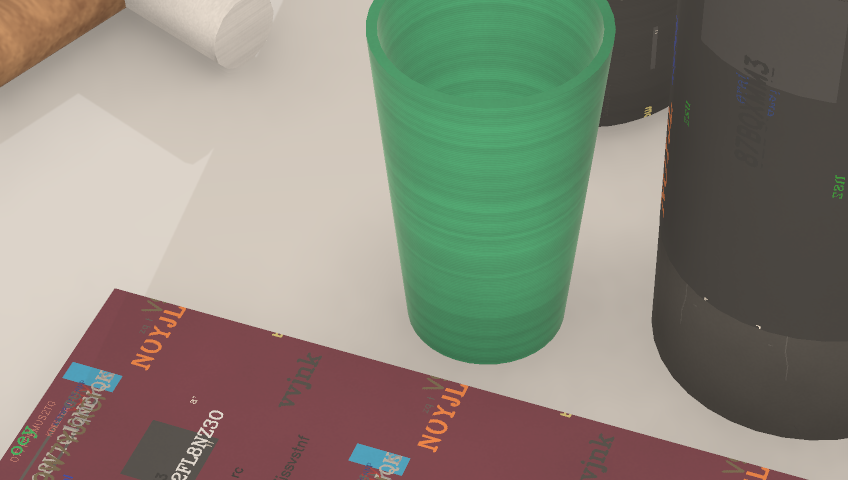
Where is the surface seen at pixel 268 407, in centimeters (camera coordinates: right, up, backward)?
(-4.3, -4.6, -68.1)

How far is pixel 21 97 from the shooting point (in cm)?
79.5

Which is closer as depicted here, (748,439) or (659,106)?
(748,439)

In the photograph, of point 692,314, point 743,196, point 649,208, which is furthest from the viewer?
point 649,208

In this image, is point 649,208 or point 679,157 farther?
point 649,208

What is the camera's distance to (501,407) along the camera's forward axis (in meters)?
0.68

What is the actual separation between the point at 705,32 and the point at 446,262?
10.7 cm

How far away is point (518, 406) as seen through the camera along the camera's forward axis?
680 millimetres

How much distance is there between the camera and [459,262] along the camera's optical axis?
677 millimetres

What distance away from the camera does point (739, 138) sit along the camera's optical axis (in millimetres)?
625

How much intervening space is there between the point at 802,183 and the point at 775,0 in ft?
0.18

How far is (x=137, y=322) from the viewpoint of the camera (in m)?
0.70

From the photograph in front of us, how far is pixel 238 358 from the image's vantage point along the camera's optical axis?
2.277 feet

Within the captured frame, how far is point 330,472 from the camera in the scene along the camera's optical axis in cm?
66.4

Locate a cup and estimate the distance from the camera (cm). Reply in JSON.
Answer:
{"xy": [488, 160], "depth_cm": 64.4}

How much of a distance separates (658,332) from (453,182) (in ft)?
0.30

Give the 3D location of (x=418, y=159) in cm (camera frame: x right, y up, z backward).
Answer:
(-0.1, 2.1, -65.3)

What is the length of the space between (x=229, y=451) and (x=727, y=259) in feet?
0.47
